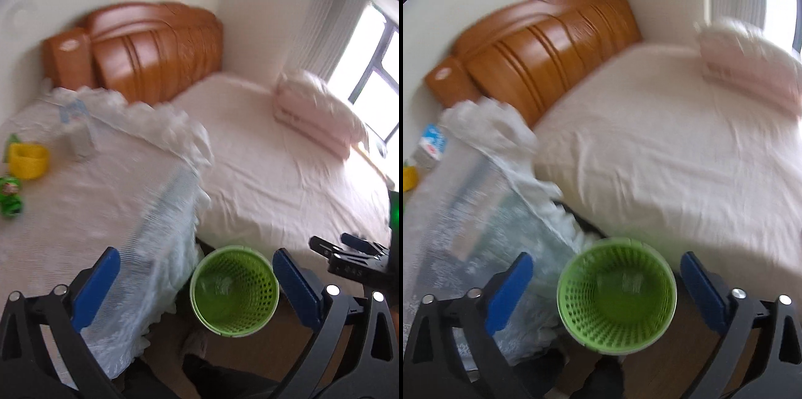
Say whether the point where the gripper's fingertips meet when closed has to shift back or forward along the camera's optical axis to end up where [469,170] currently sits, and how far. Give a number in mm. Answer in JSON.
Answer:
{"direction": "forward", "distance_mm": 105}

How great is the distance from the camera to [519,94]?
623 mm

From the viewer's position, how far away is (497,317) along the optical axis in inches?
2.79

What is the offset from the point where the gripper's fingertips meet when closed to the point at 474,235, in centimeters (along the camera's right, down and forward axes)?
(-20.2, 1.7, 11.4)

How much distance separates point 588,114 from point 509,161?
0.516 metres

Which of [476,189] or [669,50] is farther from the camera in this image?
[669,50]

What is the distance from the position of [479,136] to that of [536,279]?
1.076 feet

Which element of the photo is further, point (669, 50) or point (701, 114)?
point (669, 50)

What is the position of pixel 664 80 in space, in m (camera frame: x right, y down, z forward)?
(0.296, -0.578, 0.752)

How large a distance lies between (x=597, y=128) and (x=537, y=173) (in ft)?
0.880

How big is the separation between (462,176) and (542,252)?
23.7cm

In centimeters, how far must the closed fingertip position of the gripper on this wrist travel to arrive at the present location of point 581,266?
35.1

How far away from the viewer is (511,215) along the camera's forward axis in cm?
30.1

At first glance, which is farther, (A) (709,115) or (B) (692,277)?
(A) (709,115)

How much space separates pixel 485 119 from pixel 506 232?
20.0 cm

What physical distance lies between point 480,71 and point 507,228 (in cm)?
60.6

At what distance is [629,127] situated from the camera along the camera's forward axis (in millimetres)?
625

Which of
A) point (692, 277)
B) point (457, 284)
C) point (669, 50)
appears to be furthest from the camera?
point (669, 50)

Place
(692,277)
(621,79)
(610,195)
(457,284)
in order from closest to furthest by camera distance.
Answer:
(692,277)
(457,284)
(610,195)
(621,79)

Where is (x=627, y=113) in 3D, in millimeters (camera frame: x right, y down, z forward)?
(94, -326, 664)

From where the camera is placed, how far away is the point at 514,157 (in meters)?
0.281

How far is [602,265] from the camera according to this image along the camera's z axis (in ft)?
1.718

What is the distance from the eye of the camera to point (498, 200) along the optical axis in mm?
271

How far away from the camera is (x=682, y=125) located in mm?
592

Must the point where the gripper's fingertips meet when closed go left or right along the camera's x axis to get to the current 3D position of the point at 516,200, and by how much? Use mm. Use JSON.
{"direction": "left", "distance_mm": 151}

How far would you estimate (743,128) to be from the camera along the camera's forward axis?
0.544 m

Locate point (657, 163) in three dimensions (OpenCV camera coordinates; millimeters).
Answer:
(161, -104, 532)
